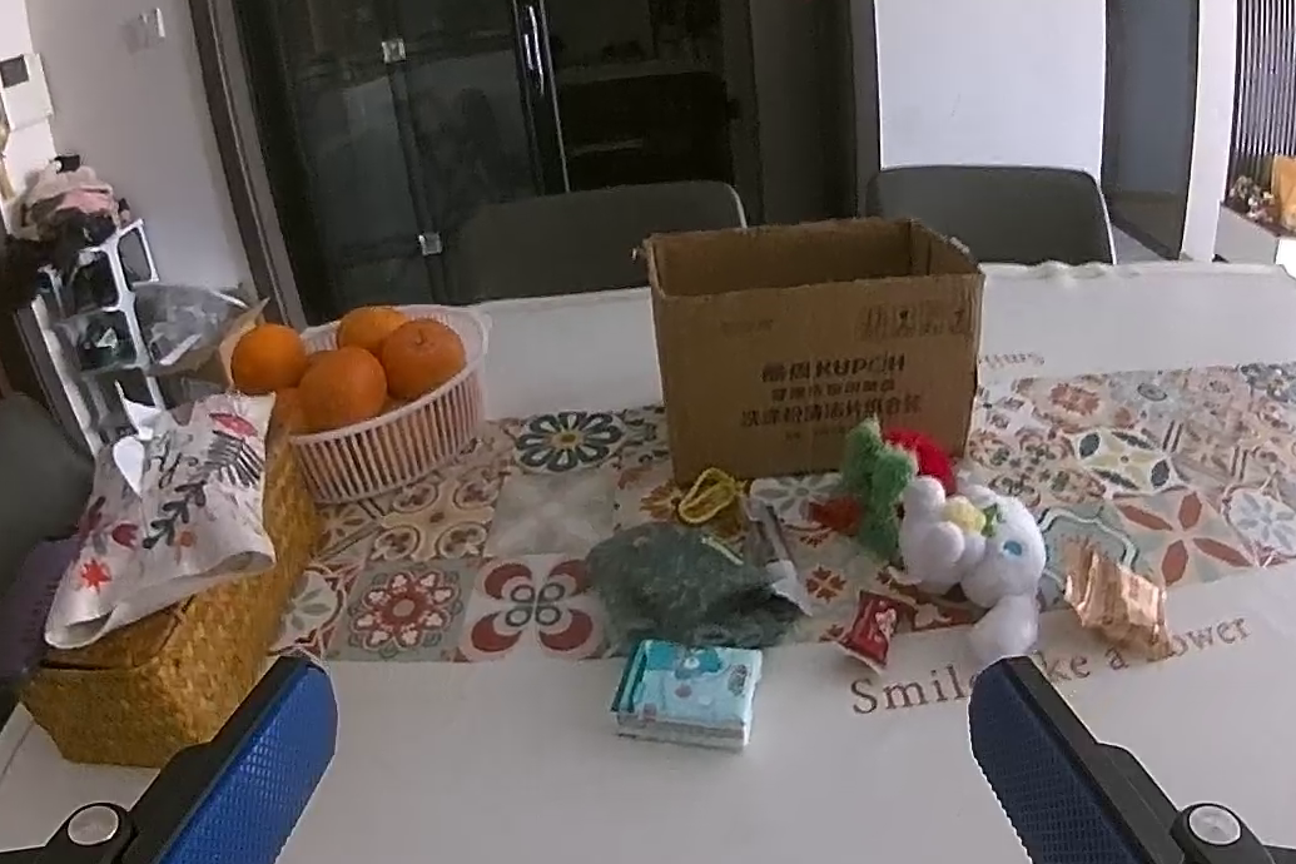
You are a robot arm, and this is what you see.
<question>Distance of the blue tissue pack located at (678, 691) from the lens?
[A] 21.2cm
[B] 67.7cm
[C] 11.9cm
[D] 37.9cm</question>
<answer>[D]</answer>
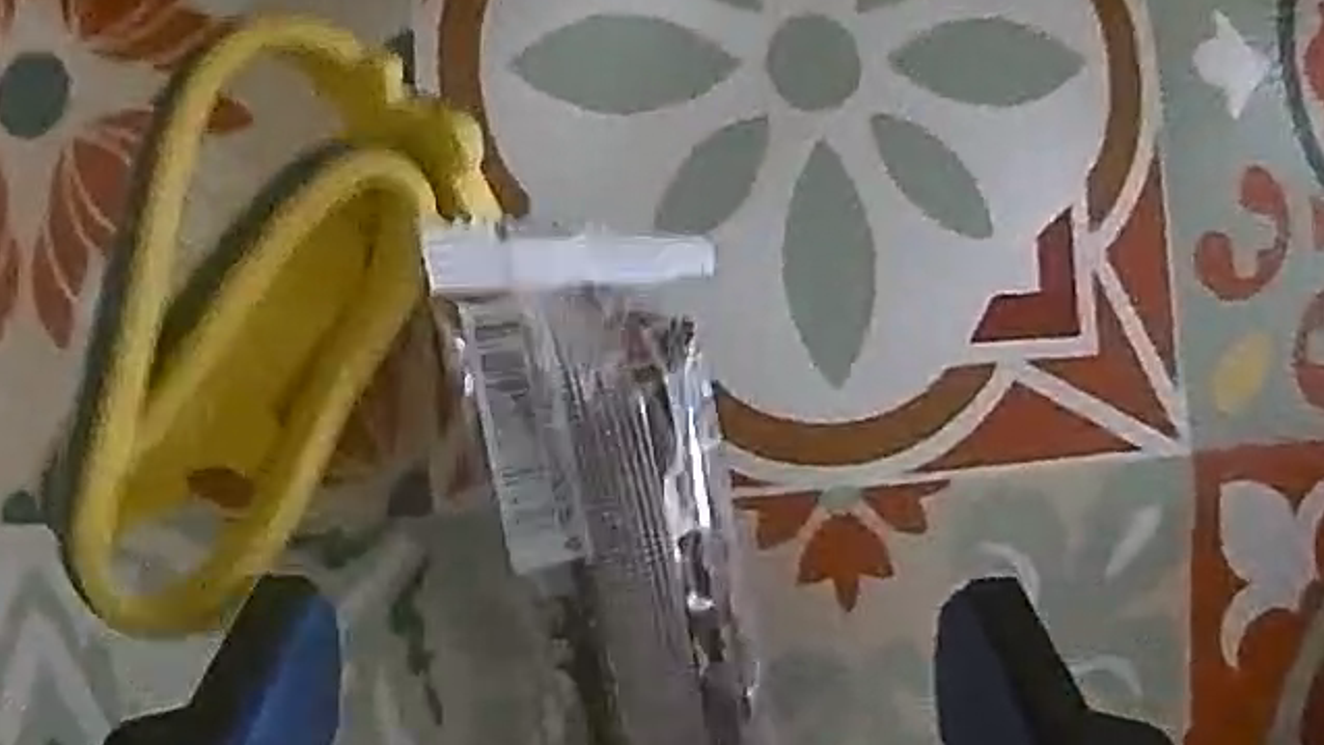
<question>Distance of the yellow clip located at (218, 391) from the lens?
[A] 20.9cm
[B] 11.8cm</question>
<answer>[B]</answer>
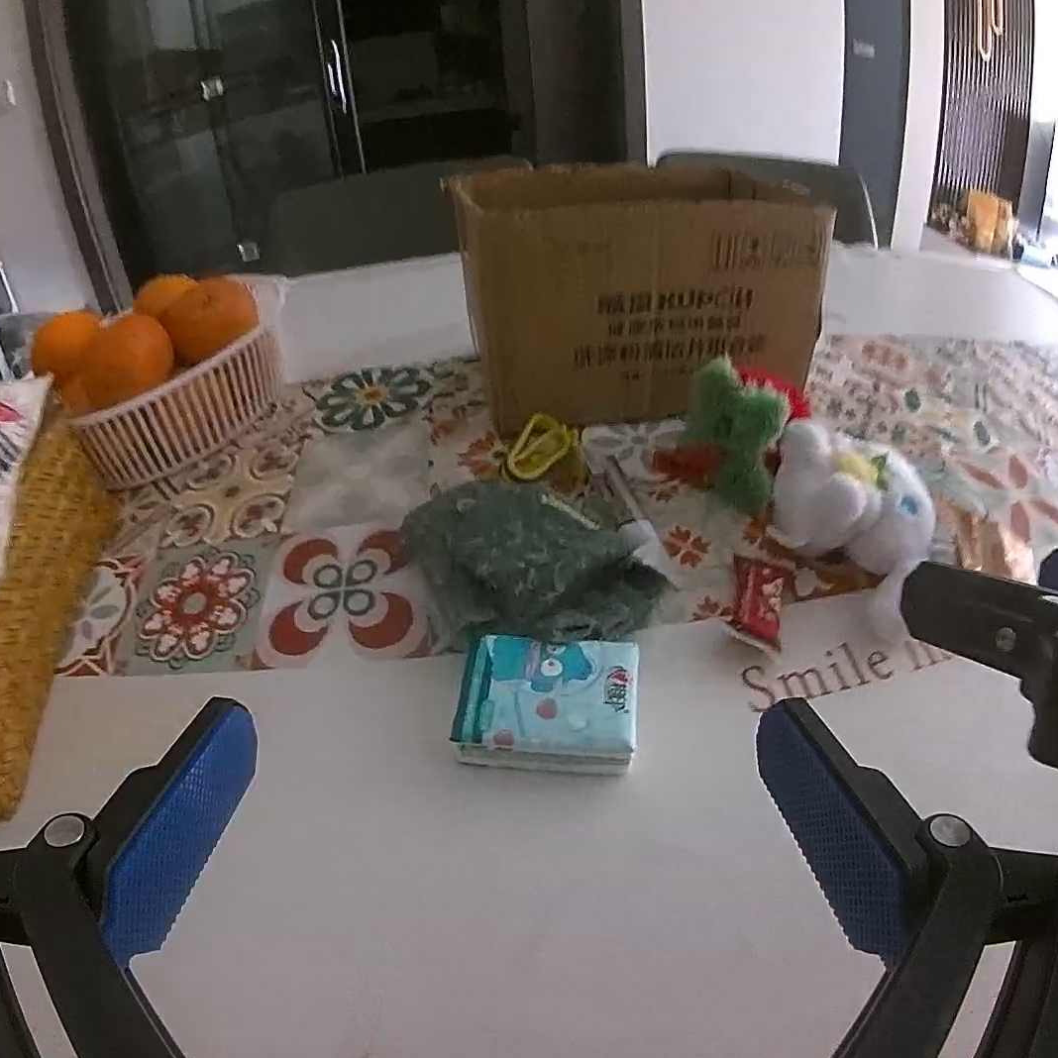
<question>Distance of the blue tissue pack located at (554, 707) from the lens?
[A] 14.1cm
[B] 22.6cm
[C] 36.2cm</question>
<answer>[B]</answer>
